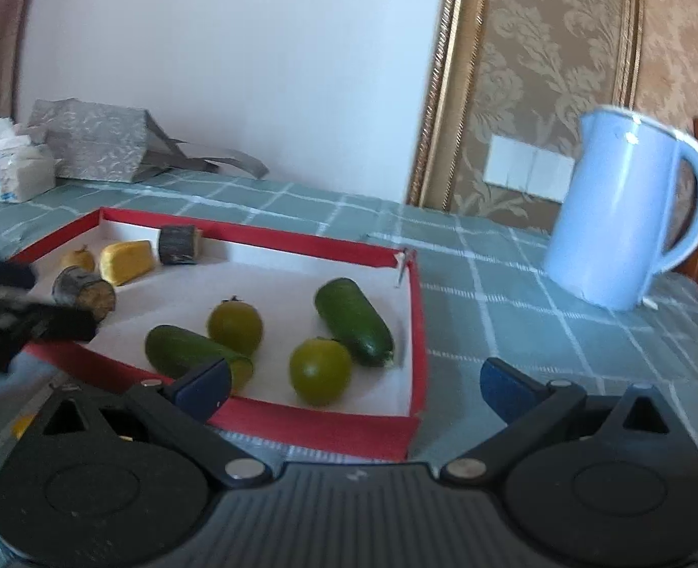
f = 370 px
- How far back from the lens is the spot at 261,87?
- 703 mm
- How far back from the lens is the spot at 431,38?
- 620 mm
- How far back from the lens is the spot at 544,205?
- 646 mm
